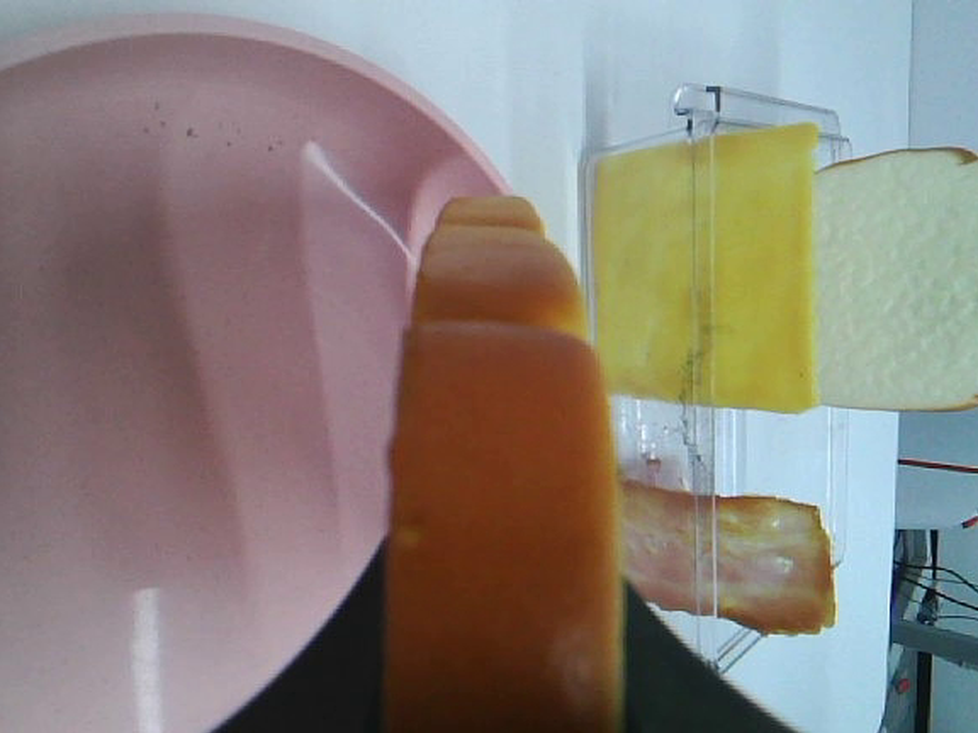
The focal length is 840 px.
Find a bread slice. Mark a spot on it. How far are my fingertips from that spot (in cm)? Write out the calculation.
Where the fingertips would meet: at (481, 590), depth ≈ 12.1 cm
Bread slice: at (921, 229), depth ≈ 32.3 cm
Forward = object depth − fingertip depth = 32.3 − 12.1 = 20.2 cm
Right of the fingertips ≈ 16.7 cm
Down from the fingertips ≈ -8.5 cm
Straight-line distance = √(forward² + right² + down²) = √(20.2² + 16.7² + (-8.5)²) = 27.6 cm
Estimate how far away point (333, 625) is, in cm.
9.0
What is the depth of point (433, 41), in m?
0.235
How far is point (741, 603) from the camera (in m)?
0.279
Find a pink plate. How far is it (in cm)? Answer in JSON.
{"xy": [192, 202], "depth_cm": 17.8}
